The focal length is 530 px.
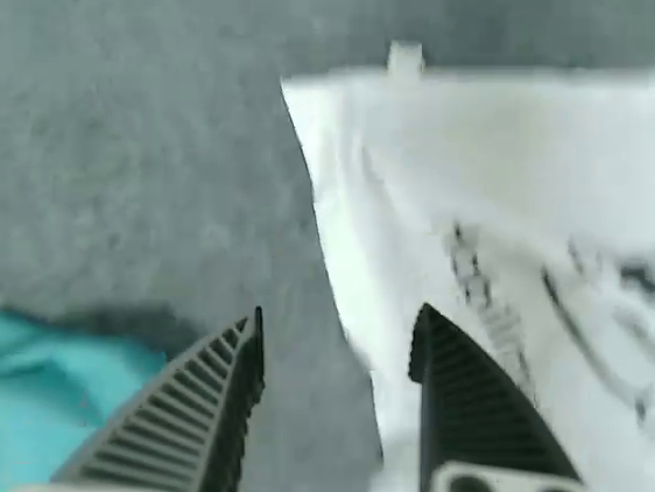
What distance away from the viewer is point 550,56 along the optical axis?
23.9cm

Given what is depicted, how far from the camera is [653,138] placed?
239 millimetres

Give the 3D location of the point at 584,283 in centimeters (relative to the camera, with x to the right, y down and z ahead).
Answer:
(11.6, 1.7, 24.4)

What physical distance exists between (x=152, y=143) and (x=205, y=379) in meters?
0.175

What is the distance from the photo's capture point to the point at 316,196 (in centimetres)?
24.5

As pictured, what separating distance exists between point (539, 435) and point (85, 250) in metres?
0.224

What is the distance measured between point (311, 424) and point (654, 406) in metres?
0.157

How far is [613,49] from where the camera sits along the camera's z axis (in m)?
0.238

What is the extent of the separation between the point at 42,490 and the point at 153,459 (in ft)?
0.052

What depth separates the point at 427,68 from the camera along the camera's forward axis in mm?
241

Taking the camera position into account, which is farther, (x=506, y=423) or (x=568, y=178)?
(x=568, y=178)

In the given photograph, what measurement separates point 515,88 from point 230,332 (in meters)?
0.184

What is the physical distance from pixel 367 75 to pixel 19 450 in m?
0.222

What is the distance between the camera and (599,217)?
0.243m

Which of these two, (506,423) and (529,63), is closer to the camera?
(506,423)

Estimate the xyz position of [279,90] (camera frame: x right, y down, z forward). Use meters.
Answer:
(-0.023, -0.072, 0.244)

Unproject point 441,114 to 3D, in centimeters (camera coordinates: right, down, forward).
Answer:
(5.2, -6.0, 24.1)

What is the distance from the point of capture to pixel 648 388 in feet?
0.806

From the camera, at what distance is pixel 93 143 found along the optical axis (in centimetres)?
24.8

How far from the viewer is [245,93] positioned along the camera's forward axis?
0.245 m
